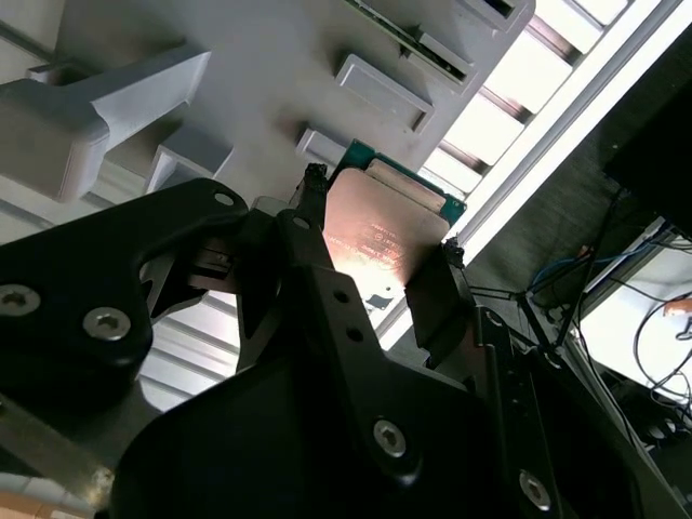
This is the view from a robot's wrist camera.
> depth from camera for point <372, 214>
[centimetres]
about 14.7 centimetres
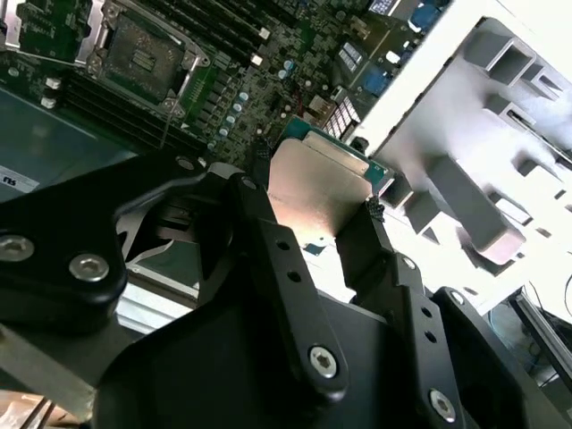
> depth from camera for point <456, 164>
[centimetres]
about 35.9 centimetres
